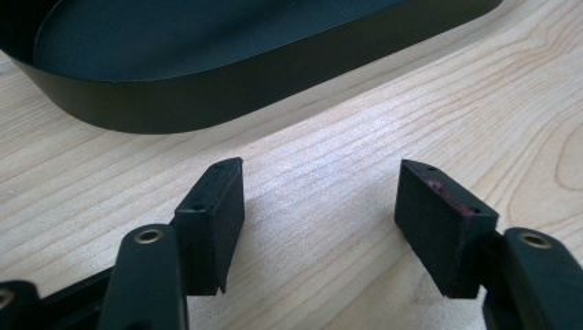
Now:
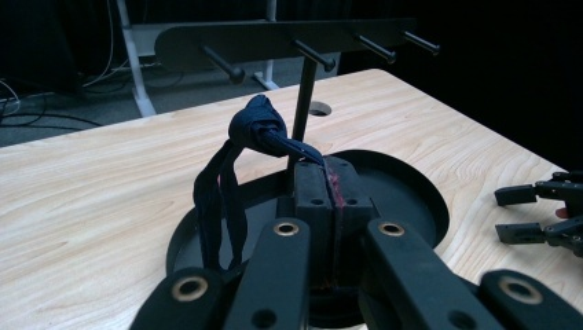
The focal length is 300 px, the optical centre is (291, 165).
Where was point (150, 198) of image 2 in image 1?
out of view
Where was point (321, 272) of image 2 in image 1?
on the gripper
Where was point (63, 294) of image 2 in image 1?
out of view
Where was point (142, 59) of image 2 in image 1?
out of view
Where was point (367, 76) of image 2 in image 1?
out of view
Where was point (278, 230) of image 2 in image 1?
on the gripper
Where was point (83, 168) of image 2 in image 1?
out of view
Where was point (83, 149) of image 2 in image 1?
out of view
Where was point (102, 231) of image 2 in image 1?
out of view
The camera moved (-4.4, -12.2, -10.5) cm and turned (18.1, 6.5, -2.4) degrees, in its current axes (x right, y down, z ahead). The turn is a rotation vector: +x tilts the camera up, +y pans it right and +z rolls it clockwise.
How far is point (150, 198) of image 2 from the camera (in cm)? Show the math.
Same point in image 1: out of view, so can't triangulate
Depth ≈ 32.3 cm
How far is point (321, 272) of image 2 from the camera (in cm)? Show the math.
Same point in image 1: it moves with the camera, so can't triangulate
Depth ≈ 8.3 cm
